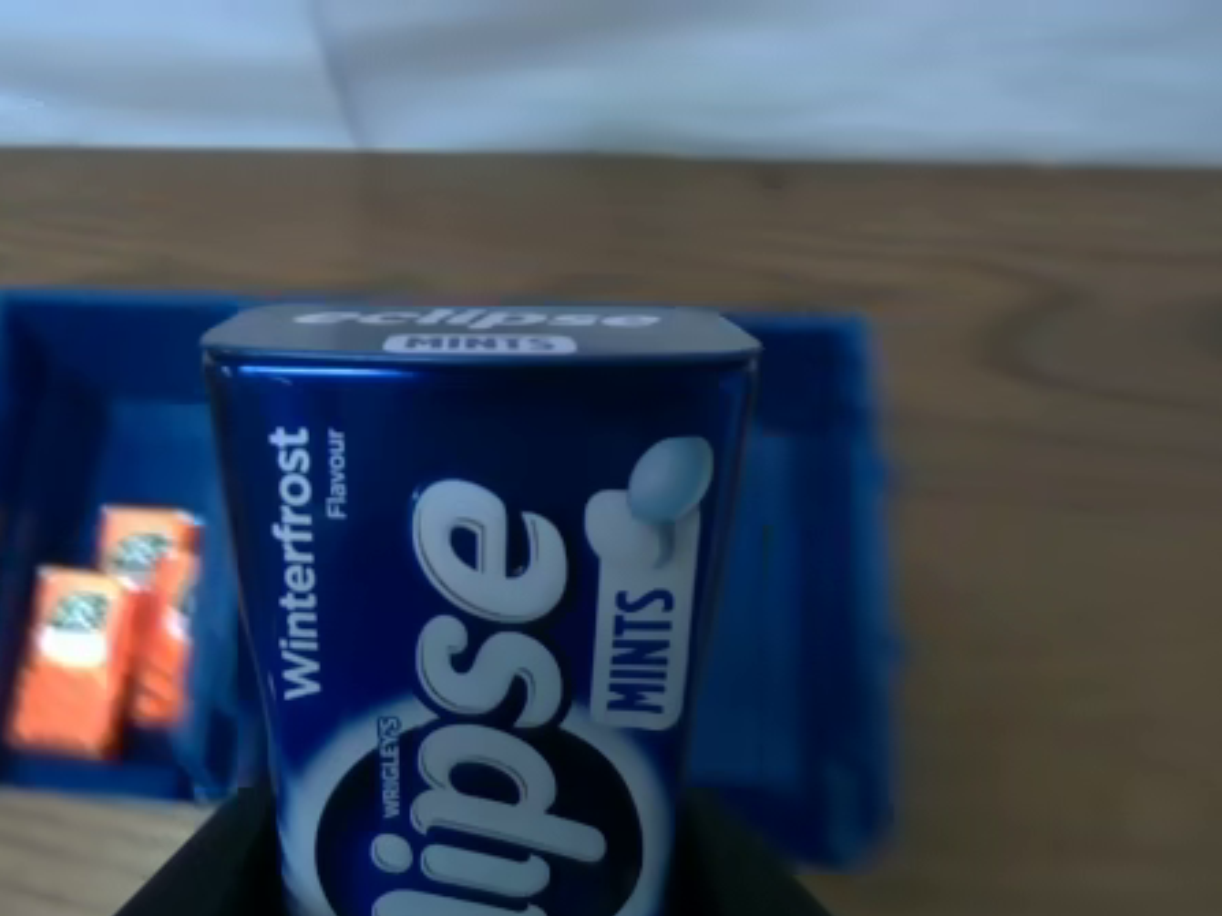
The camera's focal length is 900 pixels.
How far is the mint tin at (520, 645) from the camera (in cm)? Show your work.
True size ≈ 3.3 cm
Endpoints: (252, 645), (701, 645)
Size in the image = 701 - 252 = 449 px
Depth = focal length × true size / size in the image = 900 × 3.3 / 449 = 6.6 cm
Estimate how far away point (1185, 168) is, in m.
0.380
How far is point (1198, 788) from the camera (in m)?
0.309
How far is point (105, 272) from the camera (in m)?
0.407
